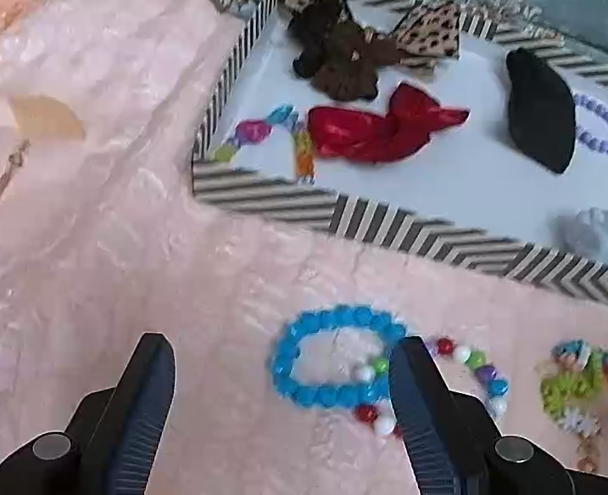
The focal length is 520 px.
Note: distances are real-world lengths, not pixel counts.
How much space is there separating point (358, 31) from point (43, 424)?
0.318m

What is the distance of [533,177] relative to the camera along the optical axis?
336mm

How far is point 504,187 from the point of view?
1.066 ft

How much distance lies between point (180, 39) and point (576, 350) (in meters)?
0.346

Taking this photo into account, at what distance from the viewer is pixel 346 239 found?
282mm

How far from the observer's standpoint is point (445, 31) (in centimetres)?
36.8

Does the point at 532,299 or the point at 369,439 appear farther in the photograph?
the point at 532,299

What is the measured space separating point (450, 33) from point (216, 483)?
0.344 metres

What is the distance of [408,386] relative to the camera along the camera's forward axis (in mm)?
102

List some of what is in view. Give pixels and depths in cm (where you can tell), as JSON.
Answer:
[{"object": "red bow", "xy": [384, 129], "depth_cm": 31.1}, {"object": "blue bead bracelet", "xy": [329, 362]}, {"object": "striped tray", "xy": [422, 227], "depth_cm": 26.0}, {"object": "colourful chain", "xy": [278, 133]}]

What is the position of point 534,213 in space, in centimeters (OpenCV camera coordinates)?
(15.0, -2.1, 31.7)

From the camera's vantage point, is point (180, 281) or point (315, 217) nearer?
point (180, 281)

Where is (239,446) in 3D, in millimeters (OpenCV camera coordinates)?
(-26, 83, 208)

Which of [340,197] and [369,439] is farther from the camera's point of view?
[340,197]

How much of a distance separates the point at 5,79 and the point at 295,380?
29.2 cm

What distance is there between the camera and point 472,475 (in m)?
0.072

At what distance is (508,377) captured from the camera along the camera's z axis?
247 millimetres

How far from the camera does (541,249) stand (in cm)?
25.4
